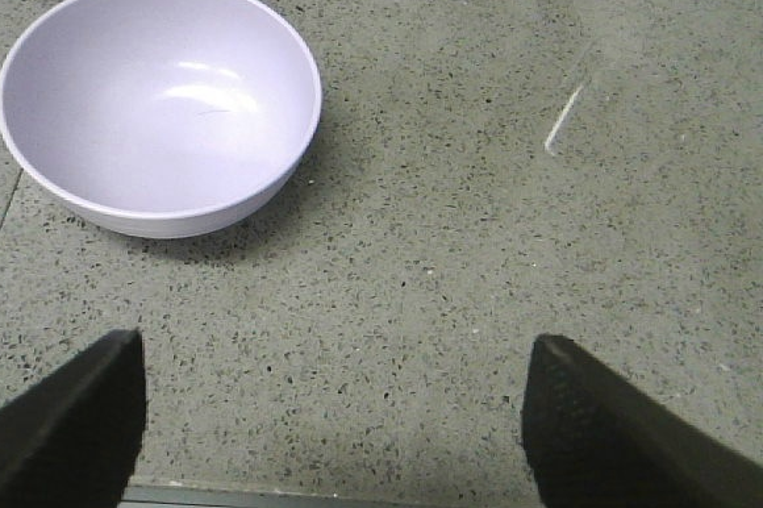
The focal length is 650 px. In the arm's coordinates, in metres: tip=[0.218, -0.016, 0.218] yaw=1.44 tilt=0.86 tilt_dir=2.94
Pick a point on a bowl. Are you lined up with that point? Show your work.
Bowl: pixel (159, 100)
Spot straight below the gripper: (294, 481)
Error right in the picture ≈ -0.075 m
Error up in the picture ≈ 0.175 m
Picture right, in the arm's axes = (cos(yaw), sin(yaw)) = (cos(1.44), sin(1.44)) = (0.130, 0.991)
Picture up, in the arm's axes = (-sin(yaw), cos(yaw)) = (-0.991, 0.130)
Move = error right × picture right + error up × picture up = -0.075 × (0.130, 0.991) + 0.175 × (-0.991, 0.130) = (-0.183, -0.052) m
Target = tip + move = (0.218, -0.016) + (-0.183, -0.052) = (0.035, -0.068) m
Distance to move = √((-0.183)² + (-0.052)²) = 0.190 m
Lined up (within 0.02 m)? 0.190 ≥ 0.02, so no
